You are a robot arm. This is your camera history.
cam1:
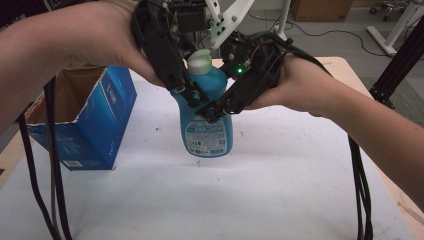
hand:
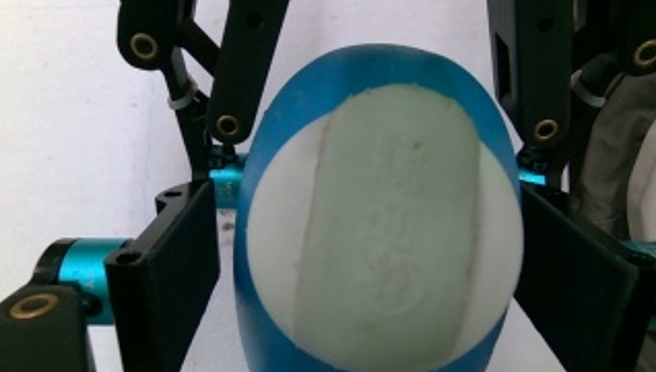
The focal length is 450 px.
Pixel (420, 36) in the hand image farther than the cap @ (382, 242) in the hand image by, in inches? 10.9 in
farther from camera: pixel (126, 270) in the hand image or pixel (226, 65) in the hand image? Pixel (226, 65) in the hand image
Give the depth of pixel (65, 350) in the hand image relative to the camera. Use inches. 2.2 in
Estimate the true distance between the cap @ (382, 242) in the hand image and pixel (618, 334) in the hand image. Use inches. 1.7 in
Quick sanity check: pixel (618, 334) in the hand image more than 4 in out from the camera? No
